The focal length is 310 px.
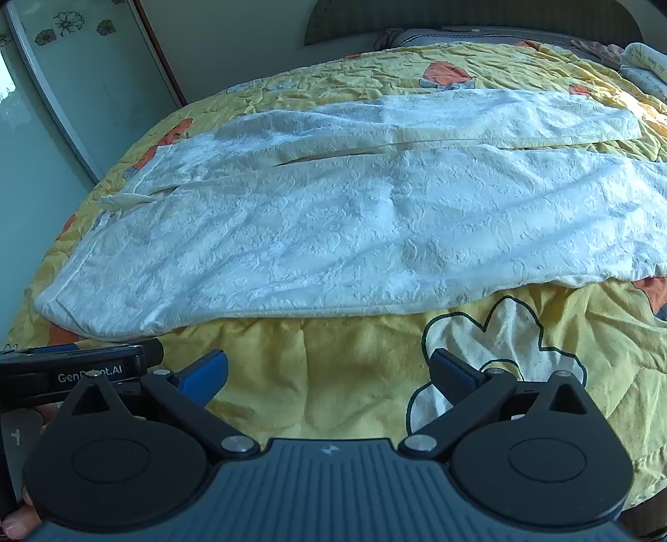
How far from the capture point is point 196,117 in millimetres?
623

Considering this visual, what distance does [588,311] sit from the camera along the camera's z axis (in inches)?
5.90

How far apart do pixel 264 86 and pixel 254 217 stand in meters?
0.566

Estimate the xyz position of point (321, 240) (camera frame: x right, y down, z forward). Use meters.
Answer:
(-0.007, -0.030, 0.237)

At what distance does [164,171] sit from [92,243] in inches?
6.12

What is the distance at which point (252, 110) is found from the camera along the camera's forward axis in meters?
0.532

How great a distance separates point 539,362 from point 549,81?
22.30 inches

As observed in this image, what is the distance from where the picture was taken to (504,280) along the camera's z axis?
0.159m

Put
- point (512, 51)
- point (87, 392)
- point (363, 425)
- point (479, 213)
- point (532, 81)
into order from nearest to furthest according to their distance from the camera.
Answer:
1. point (87, 392)
2. point (363, 425)
3. point (479, 213)
4. point (532, 81)
5. point (512, 51)

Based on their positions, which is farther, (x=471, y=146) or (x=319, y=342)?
(x=471, y=146)

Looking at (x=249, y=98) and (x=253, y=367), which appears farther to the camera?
(x=249, y=98)

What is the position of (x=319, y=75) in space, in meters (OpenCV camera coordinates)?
(-0.026, -0.463, 0.598)

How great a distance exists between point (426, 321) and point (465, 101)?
14.02 inches

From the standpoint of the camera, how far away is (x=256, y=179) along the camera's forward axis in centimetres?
31.6

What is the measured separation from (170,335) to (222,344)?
4.6 centimetres

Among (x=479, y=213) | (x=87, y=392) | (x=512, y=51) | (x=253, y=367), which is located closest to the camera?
(x=87, y=392)

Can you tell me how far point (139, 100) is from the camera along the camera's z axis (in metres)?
1.065

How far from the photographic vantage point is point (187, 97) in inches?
54.98

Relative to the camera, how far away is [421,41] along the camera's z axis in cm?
82.6

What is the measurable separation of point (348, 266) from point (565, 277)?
0.145m

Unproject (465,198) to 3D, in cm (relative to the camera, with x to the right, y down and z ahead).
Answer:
(11.2, -6.8, 23.5)

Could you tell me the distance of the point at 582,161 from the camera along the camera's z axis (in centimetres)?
23.3

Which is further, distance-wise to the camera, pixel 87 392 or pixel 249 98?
pixel 249 98
